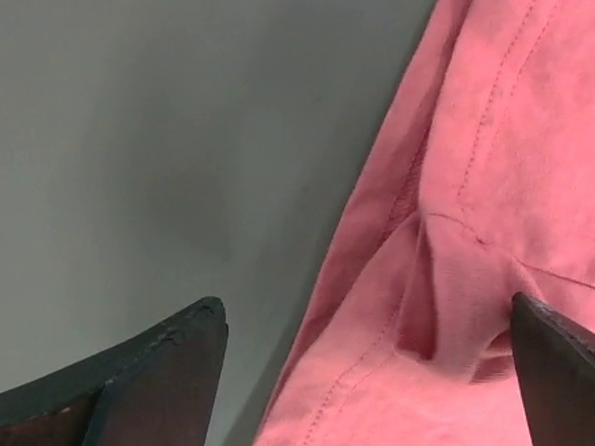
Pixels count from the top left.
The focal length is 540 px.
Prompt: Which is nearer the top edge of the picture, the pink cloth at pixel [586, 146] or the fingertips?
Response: the pink cloth at pixel [586, 146]

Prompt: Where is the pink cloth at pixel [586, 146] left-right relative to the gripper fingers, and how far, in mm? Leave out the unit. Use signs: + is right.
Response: 69

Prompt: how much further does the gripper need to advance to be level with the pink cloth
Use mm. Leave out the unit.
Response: 50

